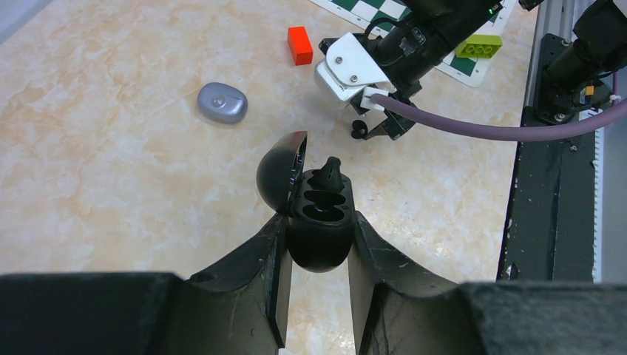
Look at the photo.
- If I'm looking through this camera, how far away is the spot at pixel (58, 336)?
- 3.1 cm
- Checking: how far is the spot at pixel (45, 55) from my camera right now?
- 41.9 cm
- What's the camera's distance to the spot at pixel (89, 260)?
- 33.4 cm
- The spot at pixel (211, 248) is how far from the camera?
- 35.6 cm
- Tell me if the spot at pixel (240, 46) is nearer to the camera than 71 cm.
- yep
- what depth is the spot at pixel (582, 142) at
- 48.3 cm
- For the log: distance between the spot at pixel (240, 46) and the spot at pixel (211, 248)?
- 29.6 cm
